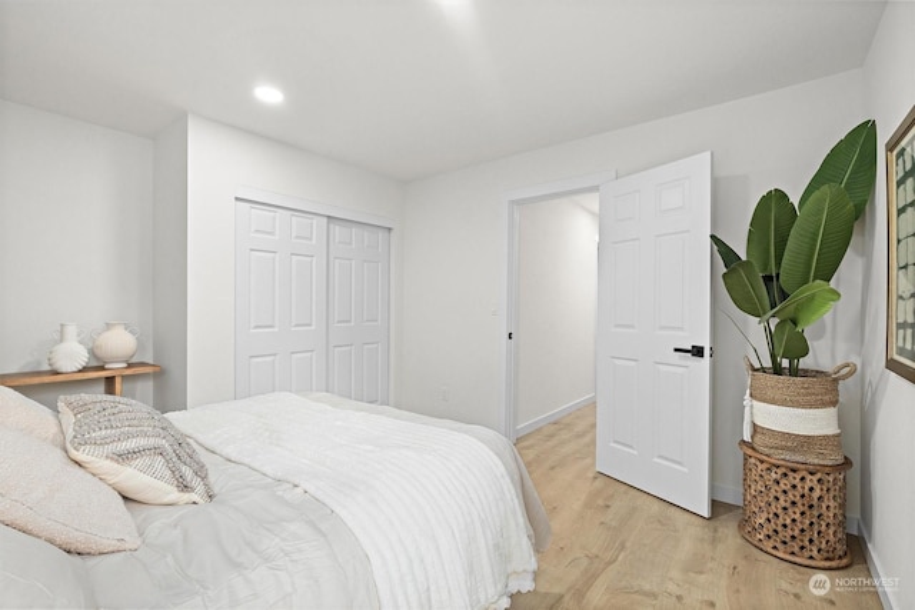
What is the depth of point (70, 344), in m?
2.783
